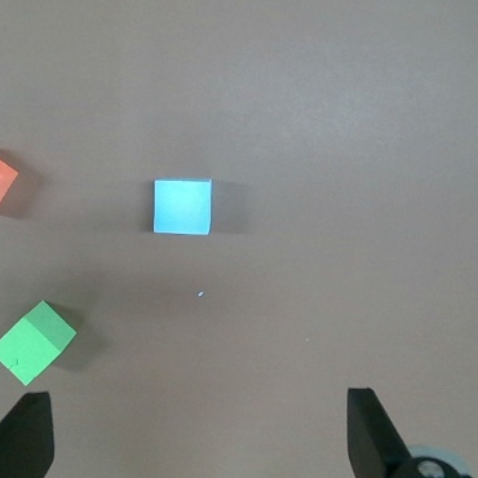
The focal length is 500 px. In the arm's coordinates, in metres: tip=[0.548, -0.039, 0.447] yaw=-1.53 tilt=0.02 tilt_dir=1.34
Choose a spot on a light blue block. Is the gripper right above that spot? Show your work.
Light blue block: at (182, 200)
Going straight down, the gripper lands at: (228, 224)
Error right in the picture ≈ -0.048 m
Error up in the picture ≈ 0.034 m
Picture right, in the arm's axes = (cos(yaw), sin(yaw)) = (cos(-1.53), sin(-1.53)) = (0.041, -0.999)
Picture up, in the arm's axes = (-sin(yaw), cos(yaw)) = (0.999, 0.041)
Move = error right × picture right + error up × picture up = -0.048 × (0.041, -0.999) + 0.034 × (0.999, 0.041) = (0.032, 0.049) m
Goal = tip + move = (0.548, -0.039) + (0.032, 0.049) = (0.580, 0.010) m
Length of the move = √(0.032² + 0.049²) = 0.059 m
Lined up (within 0.02 m)? 0.059 ≥ 0.02, so no
